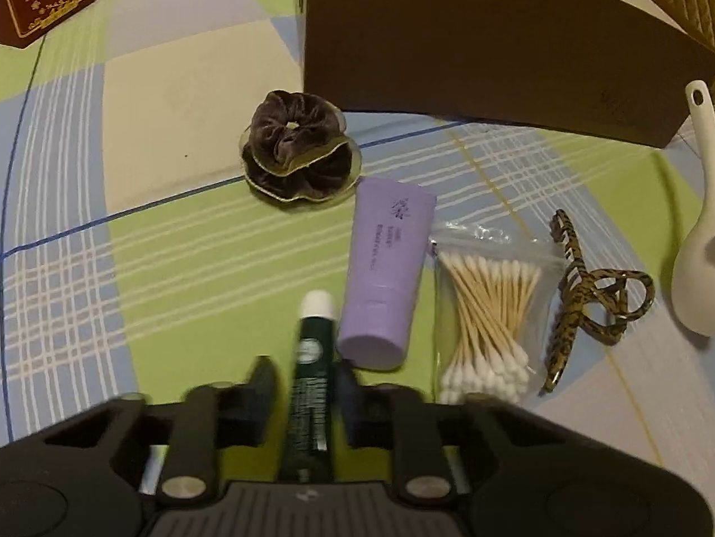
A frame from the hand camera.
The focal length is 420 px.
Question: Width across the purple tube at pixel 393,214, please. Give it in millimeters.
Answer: 30 millimeters

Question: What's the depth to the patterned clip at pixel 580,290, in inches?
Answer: 6 inches

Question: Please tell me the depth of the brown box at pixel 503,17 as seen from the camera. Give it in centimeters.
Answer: 18 centimeters

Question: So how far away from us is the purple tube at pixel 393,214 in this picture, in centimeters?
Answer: 19 centimeters

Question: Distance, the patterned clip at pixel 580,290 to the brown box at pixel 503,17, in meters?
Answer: 0.15 meters

